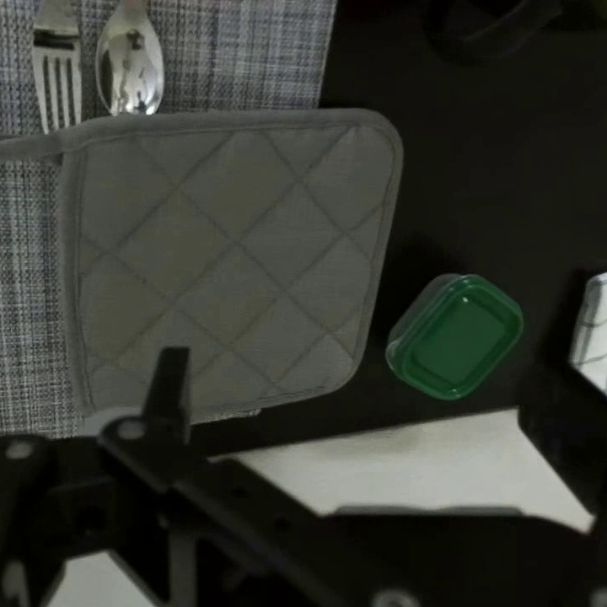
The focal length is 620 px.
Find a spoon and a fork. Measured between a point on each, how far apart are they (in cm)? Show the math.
Spoon: at (131, 67), depth ~ 29.5 cm
Fork: at (61, 80), depth ~ 29.5 cm
Gap across the image ~ 3.4 cm
Depth gap = 29.5 - 29.5 = 0.0 cm
Distance = sqrt(gap across the image**2 + depth gap**2) = sqrt(3.4**2 + 0.0**2) = 3.4 cm
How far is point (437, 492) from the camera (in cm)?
47.2
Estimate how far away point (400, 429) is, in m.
0.52
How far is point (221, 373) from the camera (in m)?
0.41
